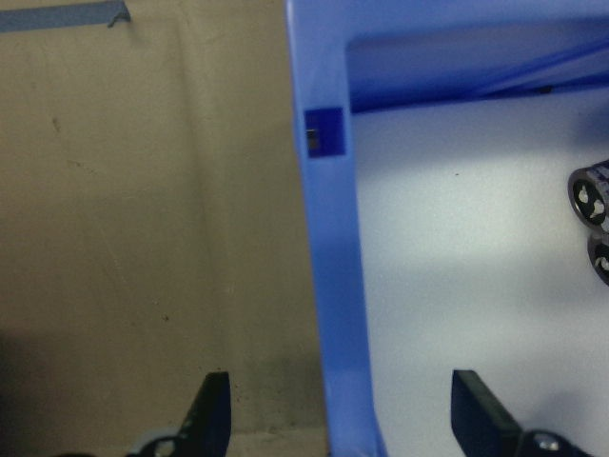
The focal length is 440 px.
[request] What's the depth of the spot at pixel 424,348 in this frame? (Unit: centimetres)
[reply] About 24.1 cm from the camera.
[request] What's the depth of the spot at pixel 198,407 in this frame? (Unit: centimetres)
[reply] It's roughly 12.5 cm from the lens.
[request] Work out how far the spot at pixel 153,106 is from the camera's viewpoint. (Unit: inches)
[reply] About 8.8 in.
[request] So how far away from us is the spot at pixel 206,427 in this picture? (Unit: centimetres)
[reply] I'd say 11.7 cm.
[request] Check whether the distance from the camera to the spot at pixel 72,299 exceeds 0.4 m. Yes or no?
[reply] no
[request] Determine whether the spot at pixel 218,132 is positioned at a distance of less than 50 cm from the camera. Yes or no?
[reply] yes
